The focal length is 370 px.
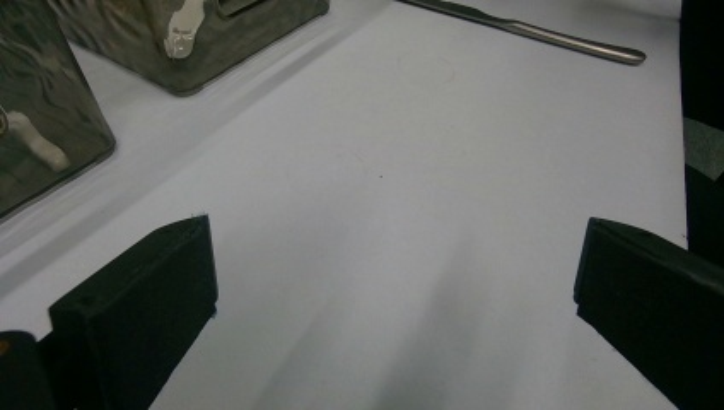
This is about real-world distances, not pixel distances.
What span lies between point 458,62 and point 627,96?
122 millimetres

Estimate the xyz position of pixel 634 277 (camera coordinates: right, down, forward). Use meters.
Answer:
(0.053, 0.014, 0.071)

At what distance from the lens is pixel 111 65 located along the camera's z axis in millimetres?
214

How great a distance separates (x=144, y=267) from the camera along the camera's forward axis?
0.062m

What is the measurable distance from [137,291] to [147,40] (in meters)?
0.171

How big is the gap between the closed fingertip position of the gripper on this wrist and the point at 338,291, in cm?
4.6

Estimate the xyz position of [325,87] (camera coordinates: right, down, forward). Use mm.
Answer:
(-21, -70, 224)

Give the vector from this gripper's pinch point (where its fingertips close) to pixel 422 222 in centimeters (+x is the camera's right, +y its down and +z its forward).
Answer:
(1.8, 0.2, 5.7)

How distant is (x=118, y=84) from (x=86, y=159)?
6.5cm

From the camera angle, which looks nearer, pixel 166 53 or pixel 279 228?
pixel 279 228

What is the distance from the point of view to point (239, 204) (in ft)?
0.540

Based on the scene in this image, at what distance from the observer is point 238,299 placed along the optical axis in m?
0.138

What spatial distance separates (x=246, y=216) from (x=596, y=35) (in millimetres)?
334

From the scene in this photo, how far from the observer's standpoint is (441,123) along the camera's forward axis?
21.6 cm

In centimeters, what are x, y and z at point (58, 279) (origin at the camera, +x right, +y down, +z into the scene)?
(-11.1, 2.8, 13.5)

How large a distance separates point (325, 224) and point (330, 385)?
0.065 metres

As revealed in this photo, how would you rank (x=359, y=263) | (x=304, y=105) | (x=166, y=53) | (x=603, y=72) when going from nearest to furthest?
(x=359, y=263) → (x=166, y=53) → (x=304, y=105) → (x=603, y=72)

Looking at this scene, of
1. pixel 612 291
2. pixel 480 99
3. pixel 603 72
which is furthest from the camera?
pixel 603 72

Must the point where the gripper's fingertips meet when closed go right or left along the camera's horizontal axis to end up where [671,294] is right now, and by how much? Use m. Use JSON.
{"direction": "right", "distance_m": 0.044}

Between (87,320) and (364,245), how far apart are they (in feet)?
0.379

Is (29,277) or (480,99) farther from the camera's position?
(480,99)

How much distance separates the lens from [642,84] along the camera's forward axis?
273 millimetres

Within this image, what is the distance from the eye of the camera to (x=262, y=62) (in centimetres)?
23.3

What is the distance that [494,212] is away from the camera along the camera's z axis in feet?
0.584

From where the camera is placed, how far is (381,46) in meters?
0.262

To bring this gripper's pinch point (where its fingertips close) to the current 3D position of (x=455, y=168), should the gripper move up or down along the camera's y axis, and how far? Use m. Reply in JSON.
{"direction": "up", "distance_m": 0.025}

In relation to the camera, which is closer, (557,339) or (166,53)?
(557,339)
